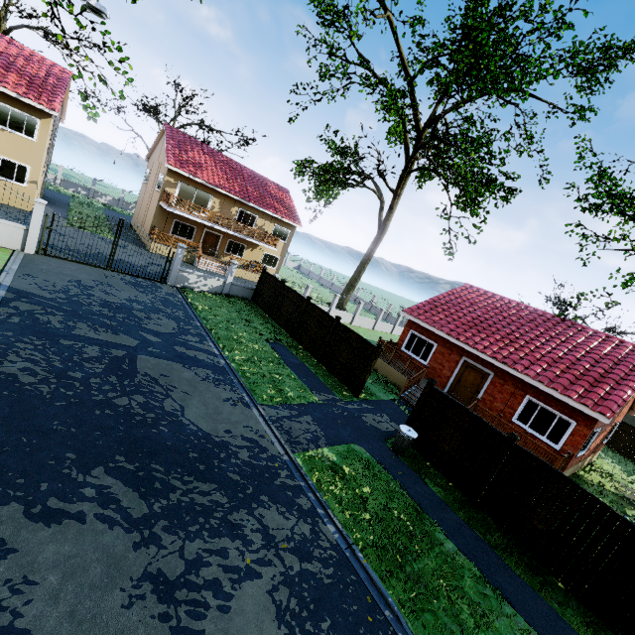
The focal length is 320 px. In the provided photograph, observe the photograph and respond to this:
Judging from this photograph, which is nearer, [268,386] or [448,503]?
[448,503]

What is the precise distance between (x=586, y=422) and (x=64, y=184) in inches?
1970

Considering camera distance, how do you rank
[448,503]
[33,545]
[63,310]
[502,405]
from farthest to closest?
1. [502,405]
2. [63,310]
3. [448,503]
4. [33,545]

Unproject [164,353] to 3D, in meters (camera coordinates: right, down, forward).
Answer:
(-5.40, 1.28, 11.18)

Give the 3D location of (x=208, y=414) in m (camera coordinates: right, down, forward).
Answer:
(-3.10, 2.76, 9.05)

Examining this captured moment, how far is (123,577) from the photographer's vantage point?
468 cm

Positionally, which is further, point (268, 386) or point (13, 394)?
point (268, 386)

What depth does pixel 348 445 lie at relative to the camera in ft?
33.7

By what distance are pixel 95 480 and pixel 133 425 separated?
1.71m

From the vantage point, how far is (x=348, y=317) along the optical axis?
28.9m

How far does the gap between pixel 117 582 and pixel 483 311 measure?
19.8 metres

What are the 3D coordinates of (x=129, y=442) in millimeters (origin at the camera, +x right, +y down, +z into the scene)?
(-4152, 2750, 7012)

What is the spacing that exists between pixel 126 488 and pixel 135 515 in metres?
0.61

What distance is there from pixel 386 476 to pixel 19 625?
8080mm

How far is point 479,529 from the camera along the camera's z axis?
892 centimetres

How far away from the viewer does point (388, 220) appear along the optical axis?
109ft

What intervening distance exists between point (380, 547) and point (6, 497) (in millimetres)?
7004

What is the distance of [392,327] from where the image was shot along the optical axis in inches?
1305

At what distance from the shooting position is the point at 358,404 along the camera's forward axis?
13.4 m

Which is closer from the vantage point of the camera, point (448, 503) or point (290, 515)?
point (290, 515)

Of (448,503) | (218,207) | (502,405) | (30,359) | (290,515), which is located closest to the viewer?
(290,515)

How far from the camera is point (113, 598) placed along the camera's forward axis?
174 inches

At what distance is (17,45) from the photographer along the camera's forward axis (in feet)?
70.2
